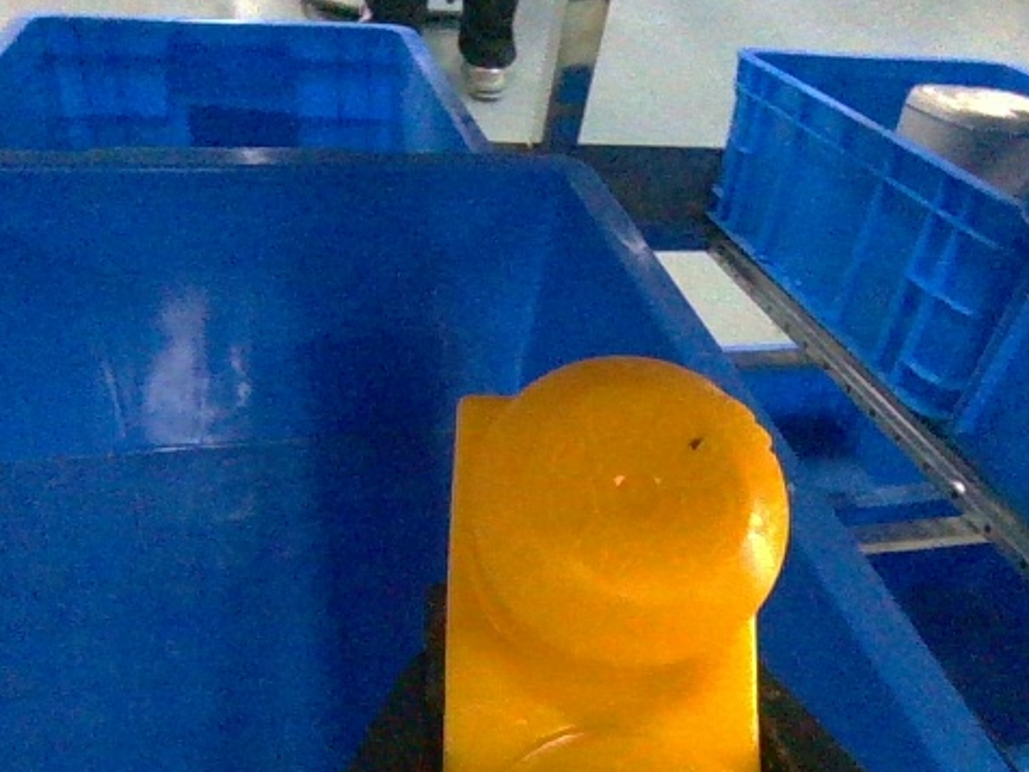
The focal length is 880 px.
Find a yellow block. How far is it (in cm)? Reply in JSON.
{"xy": [621, 517], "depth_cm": 6.8}
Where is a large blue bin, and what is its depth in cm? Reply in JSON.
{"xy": [137, 606], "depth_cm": 42.4}
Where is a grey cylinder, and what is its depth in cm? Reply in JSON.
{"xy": [982, 130], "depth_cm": 76.3}
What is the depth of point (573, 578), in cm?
6.8
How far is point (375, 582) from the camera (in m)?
0.45
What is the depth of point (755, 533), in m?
0.07
